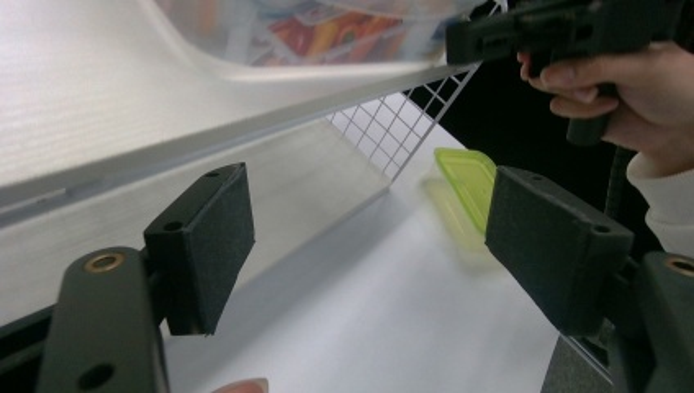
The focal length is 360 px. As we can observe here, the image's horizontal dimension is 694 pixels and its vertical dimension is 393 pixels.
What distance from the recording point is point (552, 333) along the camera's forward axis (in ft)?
1.387

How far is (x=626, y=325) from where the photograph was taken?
66 millimetres

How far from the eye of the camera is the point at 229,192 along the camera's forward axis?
0.093 m

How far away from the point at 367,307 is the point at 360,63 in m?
0.231

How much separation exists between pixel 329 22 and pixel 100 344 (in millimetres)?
166

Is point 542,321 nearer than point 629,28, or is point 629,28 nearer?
point 629,28

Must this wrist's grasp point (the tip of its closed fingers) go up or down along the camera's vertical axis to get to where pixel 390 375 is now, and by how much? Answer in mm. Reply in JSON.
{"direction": "down", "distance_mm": 152}

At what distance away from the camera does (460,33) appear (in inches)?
8.49

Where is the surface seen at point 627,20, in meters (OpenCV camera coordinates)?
(0.151, -0.093, 0.187)

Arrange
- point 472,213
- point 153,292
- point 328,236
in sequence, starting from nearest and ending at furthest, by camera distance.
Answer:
point 153,292, point 328,236, point 472,213

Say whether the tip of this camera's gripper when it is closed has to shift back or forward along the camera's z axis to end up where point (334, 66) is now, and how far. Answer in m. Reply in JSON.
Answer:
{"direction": "forward", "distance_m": 0.088}

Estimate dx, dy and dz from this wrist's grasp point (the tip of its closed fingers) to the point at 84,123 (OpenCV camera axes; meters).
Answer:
(-0.096, -0.030, 0.002)

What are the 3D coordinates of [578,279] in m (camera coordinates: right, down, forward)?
(0.048, 0.017, 0.072)

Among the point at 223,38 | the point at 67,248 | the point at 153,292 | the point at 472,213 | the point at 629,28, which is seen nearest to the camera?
the point at 153,292

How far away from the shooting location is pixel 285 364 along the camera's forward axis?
28.3 cm

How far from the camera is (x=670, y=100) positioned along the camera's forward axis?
221 mm

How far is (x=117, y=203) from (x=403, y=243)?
29.4 centimetres

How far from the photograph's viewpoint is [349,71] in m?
0.205

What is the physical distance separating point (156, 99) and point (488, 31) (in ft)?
0.622

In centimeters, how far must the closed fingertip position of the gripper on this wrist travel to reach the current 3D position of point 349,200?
29.7

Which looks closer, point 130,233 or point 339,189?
point 130,233

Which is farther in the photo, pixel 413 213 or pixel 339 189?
pixel 413 213

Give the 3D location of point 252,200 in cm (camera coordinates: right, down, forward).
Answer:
(-9.2, 0.5, 35.3)

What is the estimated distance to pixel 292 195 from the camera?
378 mm

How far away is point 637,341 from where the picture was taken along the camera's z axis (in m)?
0.064

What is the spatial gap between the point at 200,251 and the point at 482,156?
1.666ft

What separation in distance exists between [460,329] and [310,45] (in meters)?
0.323
